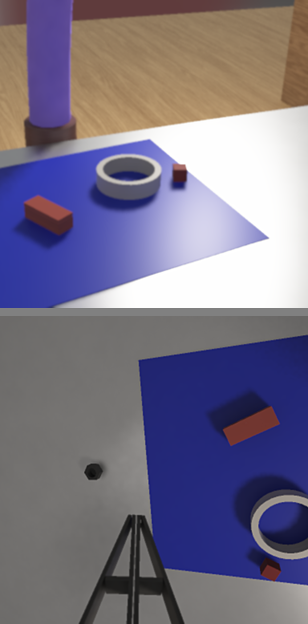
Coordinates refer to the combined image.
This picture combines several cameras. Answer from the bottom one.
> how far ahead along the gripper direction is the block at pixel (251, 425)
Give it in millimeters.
about 240 millimeters
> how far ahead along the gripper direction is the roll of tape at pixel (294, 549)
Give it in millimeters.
about 162 millimeters
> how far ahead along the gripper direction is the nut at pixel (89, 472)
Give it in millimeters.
about 293 millimeters
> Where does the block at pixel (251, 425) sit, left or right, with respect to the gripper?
right
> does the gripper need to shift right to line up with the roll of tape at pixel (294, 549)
yes
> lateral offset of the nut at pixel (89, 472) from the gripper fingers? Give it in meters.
left 0.092 meters
